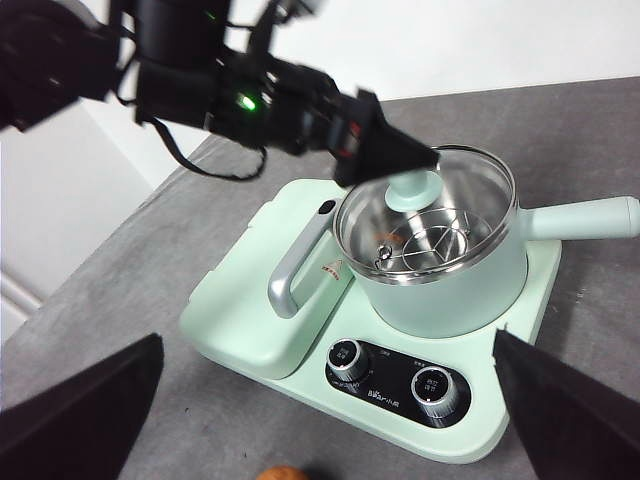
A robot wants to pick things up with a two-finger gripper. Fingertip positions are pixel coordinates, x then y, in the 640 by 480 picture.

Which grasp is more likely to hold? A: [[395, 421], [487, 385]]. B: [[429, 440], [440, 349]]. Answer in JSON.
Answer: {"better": "A", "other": "blocked"}

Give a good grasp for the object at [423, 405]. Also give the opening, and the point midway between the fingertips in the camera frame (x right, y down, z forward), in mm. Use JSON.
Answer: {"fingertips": [[400, 407], [474, 381]], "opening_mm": 62, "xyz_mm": [85, 123, 354]}

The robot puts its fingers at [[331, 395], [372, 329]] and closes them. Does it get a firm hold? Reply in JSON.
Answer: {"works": false, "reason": "blocked"}

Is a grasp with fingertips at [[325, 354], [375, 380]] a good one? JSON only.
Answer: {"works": true}

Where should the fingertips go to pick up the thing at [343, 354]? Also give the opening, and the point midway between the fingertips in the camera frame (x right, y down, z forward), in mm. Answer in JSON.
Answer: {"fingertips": [[331, 338], [374, 391]], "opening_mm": 74, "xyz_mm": [21, 112, 405]}

